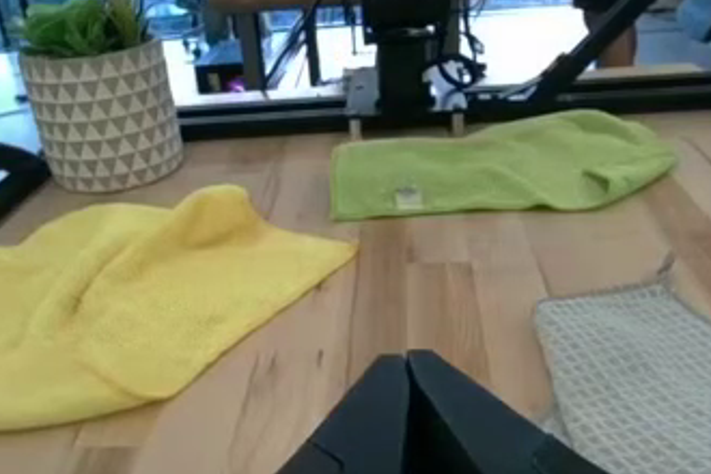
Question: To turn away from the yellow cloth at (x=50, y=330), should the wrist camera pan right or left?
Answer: right

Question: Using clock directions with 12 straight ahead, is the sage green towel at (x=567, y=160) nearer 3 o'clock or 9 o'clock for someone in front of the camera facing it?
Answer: 9 o'clock

